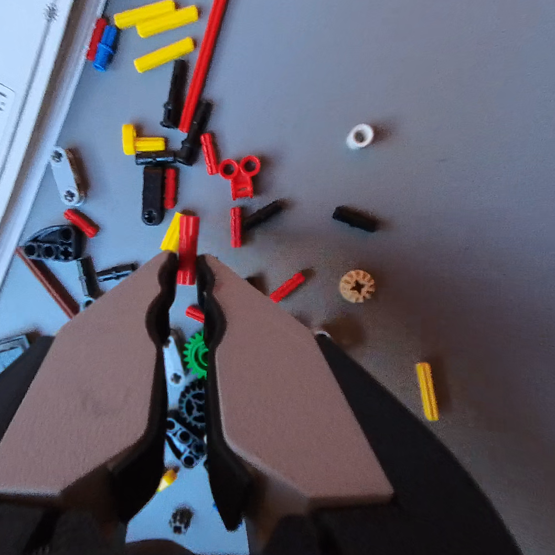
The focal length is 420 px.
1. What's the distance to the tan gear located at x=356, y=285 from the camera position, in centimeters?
around 17.5 cm
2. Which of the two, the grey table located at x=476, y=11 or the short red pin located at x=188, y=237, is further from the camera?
the grey table
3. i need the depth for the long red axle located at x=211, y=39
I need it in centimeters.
around 15.8 cm
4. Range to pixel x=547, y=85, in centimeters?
around 17.3 cm
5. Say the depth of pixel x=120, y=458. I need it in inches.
around 2.5 in
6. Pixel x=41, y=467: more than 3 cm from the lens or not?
yes
